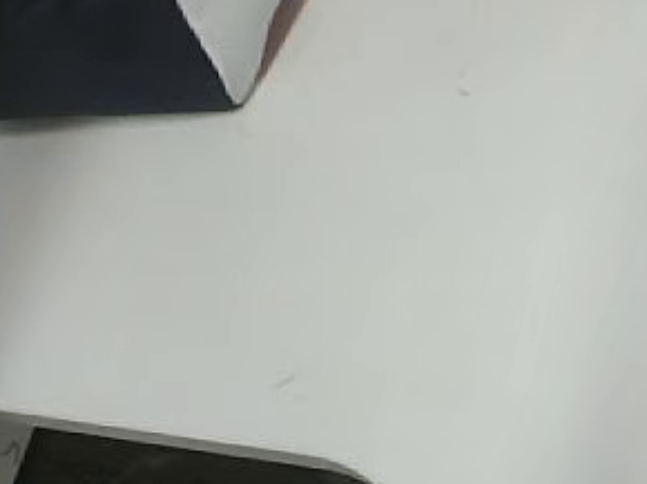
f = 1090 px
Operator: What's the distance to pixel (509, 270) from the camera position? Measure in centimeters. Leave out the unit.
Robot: 36.0
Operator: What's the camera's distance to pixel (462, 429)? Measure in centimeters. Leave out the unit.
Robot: 33.8
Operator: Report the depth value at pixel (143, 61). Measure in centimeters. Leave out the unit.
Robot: 41.4
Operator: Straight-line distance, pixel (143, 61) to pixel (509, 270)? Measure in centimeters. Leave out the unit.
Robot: 15.6
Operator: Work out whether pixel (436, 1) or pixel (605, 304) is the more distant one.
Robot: pixel (436, 1)
